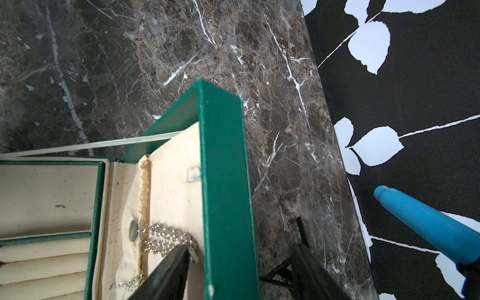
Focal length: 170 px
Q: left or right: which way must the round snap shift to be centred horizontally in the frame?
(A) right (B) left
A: A
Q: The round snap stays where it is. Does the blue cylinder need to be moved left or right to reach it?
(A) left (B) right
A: A
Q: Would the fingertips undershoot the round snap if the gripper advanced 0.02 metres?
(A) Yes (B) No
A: A
